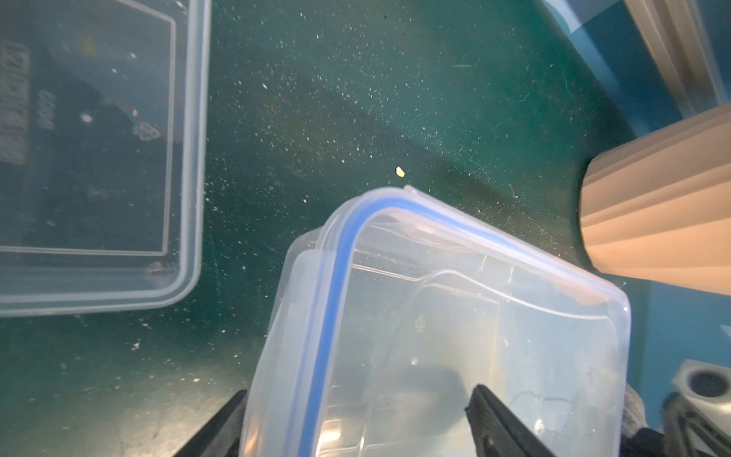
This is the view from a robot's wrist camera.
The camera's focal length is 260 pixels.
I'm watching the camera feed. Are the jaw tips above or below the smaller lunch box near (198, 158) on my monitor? Below.
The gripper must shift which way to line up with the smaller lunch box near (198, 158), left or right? Left.
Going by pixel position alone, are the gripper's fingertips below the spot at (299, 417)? No.
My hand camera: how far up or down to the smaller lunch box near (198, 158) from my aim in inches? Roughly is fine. Up 3 inches.
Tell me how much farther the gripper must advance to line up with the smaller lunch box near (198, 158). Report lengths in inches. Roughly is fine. 3 inches.
